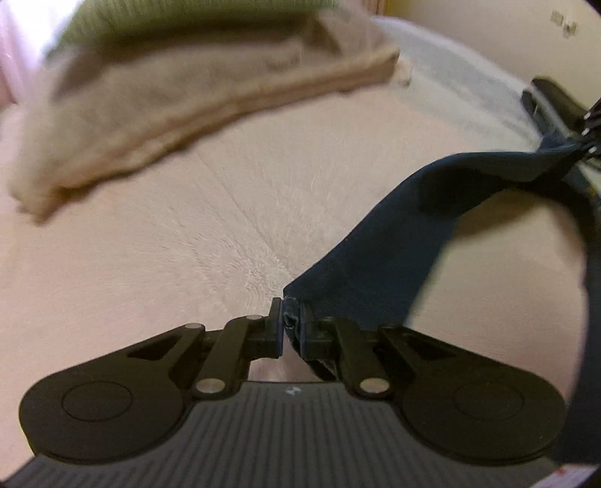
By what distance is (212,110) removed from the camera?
1.126ft

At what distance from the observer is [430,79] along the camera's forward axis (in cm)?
56.4

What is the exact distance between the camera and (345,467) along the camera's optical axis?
0.039 meters

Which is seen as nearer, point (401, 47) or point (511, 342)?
point (511, 342)

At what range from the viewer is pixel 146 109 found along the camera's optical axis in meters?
0.290

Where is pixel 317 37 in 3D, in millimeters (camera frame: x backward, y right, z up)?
(-379, 29, 370)

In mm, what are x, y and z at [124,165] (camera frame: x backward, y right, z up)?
(-302, -233, 112)

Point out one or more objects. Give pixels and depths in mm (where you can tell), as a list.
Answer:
- folded beige towel-like cloth (180, 109): 312 mm
- pale pink textured bedspread (157, 262)

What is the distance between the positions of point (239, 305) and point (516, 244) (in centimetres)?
31.5

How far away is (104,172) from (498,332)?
490mm

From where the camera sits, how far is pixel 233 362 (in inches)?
2.89

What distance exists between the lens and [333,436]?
1.86 inches

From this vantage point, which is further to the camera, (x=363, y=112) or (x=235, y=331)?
(x=363, y=112)

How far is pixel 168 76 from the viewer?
28.9cm

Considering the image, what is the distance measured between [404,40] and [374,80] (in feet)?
1.659

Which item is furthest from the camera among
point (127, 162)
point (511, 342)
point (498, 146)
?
point (498, 146)

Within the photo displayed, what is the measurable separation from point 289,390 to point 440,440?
3.8 centimetres

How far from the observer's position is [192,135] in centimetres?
34.8
